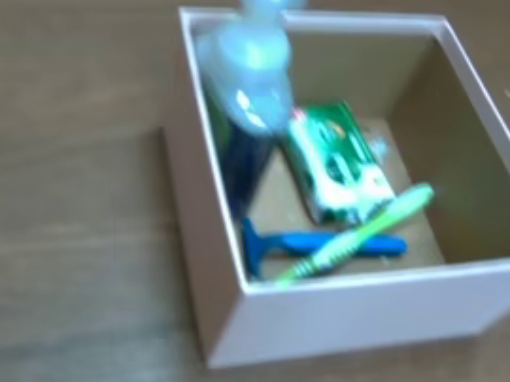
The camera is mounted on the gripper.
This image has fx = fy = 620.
<question>the green soap bar at 346,188 how wide
(Unit: centimetres) Digits only.</question>
<answer>5.8</answer>
